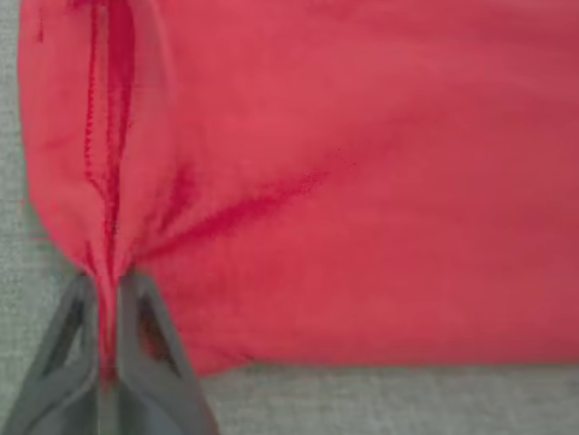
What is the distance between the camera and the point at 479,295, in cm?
13.4 cm
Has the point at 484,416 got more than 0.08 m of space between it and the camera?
yep
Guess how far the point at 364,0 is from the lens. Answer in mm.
184 mm
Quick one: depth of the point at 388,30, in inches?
7.2 in
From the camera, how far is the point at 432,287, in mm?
132 mm
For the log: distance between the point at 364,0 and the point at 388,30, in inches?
0.5 in
